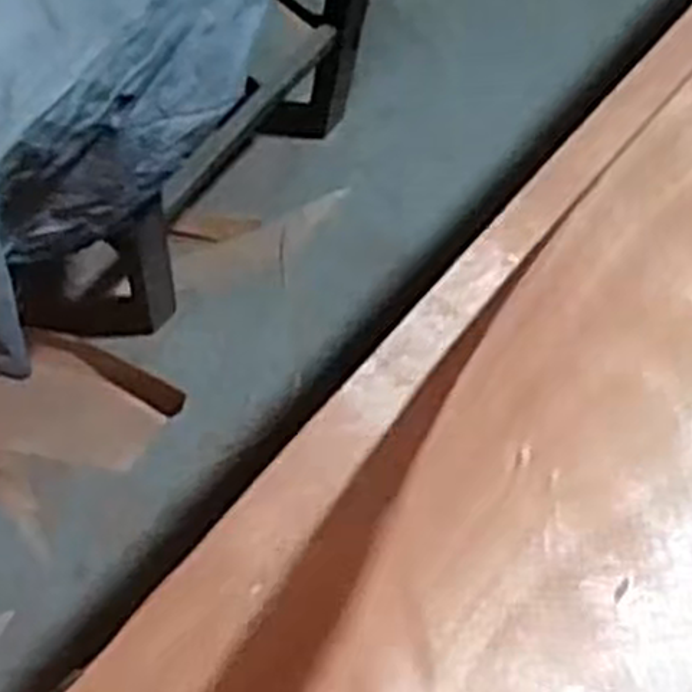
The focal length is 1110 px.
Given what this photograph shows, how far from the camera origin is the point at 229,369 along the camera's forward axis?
116.5 cm

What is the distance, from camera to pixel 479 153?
1231 millimetres

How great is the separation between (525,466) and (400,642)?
13.0 cm

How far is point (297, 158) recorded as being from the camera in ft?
4.06

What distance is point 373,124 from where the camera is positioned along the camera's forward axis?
4.108 ft

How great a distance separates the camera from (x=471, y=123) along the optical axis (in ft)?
4.09

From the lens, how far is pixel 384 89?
126.1 cm

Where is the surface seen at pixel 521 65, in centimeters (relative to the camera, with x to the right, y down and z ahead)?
(18.5, -30.3, 124.5)

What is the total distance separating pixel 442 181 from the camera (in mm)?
1245

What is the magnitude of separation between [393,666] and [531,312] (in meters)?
0.20

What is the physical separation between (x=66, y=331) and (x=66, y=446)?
120 millimetres

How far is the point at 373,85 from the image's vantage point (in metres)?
1.26

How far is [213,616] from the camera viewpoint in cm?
54.3

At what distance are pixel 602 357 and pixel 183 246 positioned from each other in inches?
26.58

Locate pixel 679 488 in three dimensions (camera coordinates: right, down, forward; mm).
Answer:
(162, 71, 568)

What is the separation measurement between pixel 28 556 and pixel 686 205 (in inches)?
27.45

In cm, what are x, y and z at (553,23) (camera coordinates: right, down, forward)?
(21.9, -34.7, 124.7)
